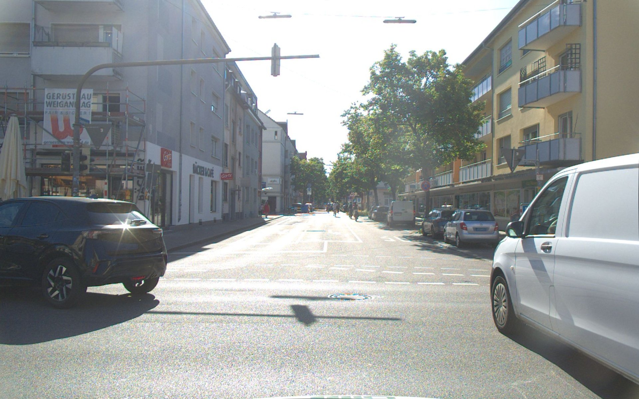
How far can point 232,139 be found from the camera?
44.5m

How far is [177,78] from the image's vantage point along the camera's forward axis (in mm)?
27064

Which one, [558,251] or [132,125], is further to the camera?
[132,125]

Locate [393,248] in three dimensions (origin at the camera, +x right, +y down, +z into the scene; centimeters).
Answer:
(259, 186, 2024)

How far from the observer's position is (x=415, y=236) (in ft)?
92.1

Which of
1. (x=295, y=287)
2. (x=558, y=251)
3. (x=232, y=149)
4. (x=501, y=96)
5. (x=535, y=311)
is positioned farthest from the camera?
(x=232, y=149)

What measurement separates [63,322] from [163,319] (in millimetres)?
1200

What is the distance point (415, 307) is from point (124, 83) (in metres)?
18.8

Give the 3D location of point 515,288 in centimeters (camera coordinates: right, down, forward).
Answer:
(216, 99, 610)

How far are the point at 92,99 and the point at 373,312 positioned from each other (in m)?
16.6

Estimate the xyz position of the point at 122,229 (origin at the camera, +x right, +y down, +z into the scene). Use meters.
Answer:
(-2.85, 0.44, 7.58)

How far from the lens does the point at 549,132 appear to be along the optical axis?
2639 cm

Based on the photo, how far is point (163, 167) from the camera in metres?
24.7

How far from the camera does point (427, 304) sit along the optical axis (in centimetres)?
832

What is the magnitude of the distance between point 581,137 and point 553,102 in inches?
133

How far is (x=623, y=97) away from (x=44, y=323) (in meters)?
23.4

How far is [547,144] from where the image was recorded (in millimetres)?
24005

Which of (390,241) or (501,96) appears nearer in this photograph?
(390,241)

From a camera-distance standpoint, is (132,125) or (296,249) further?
(132,125)

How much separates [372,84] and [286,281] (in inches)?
910

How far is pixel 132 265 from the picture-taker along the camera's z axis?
7.52 meters

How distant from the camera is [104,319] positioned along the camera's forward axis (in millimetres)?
6898

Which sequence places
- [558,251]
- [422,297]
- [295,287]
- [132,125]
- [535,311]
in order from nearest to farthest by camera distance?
[558,251] < [535,311] < [422,297] < [295,287] < [132,125]
